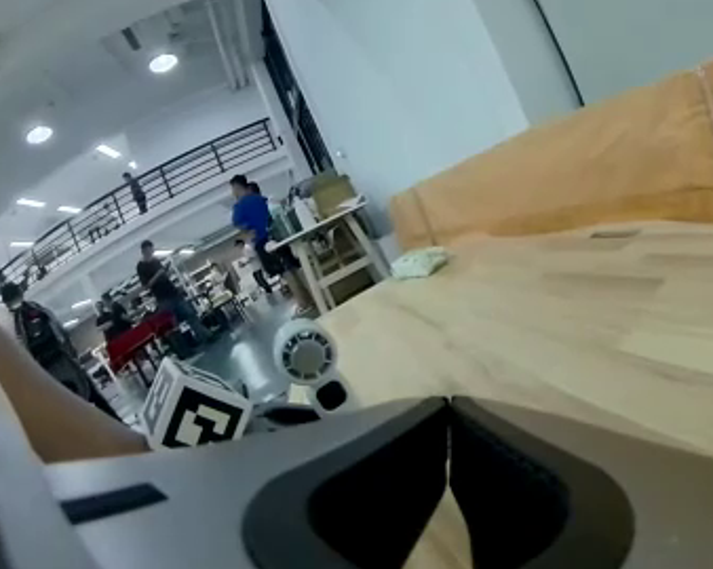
Relative to the camera, the point at column 249, row 66 sits at a depth of four hundred ninety-eight centimetres.
In this photo, of the point at column 450, row 138 and the point at column 642, row 20, the one closer to the camera is the point at column 642, row 20.
The real-world distance between the point at column 450, row 138 and the point at column 249, row 66 is approximately five hundred sixty centimetres.
The front-to-back separation from the point at column 509, row 239 back to the point at column 463, row 182 is seventeen centimetres.
